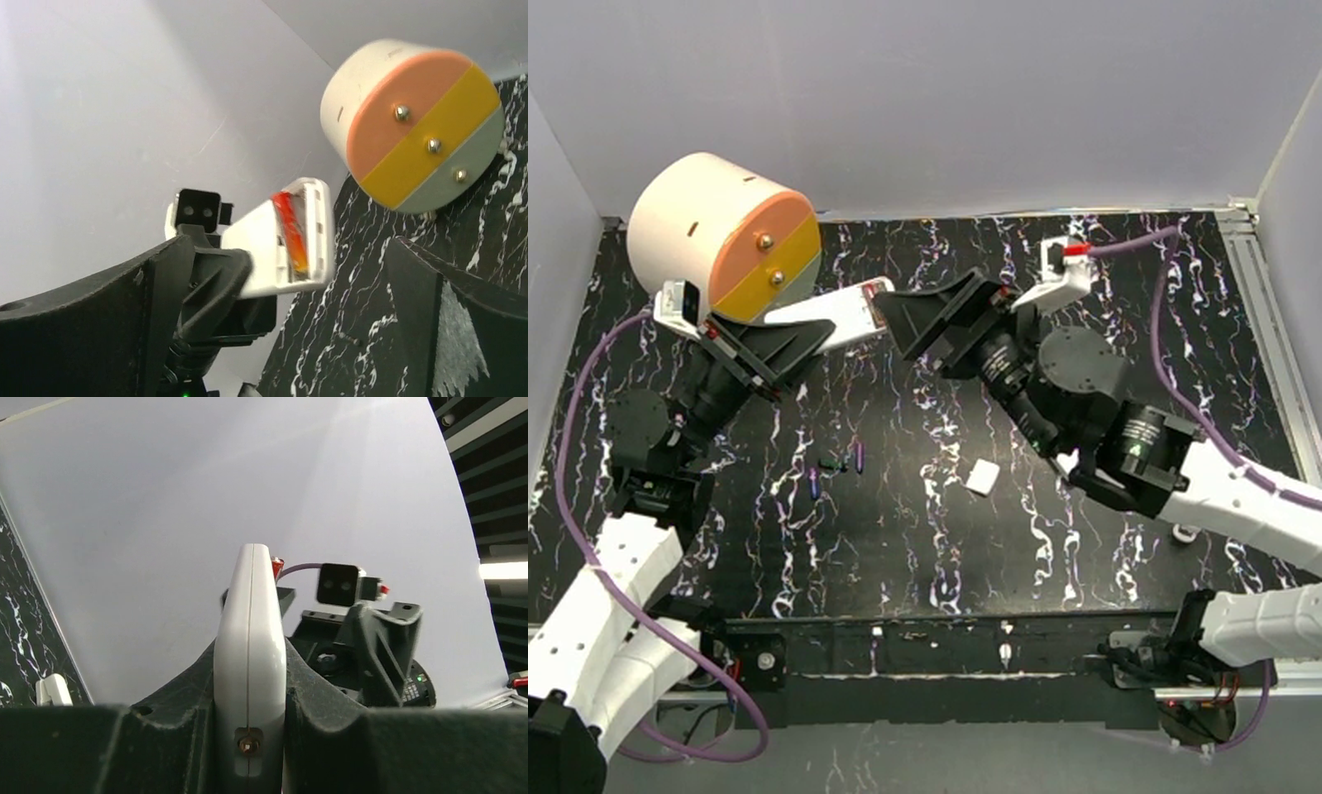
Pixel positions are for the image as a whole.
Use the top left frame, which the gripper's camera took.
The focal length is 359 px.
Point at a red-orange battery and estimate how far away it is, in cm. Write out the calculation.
Location: (292, 227)
Endpoints: (280, 192), (304, 275)
Apparent size = √((304 - 280)² + (275 - 192)²) = 86 px
Real size ≈ 4.3 cm
Depth = focal length × real size / apparent size = 359 × 4.3 / 86 = 17.9 cm
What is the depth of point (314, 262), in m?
0.161
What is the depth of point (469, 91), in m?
0.485
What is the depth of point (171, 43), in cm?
67.3
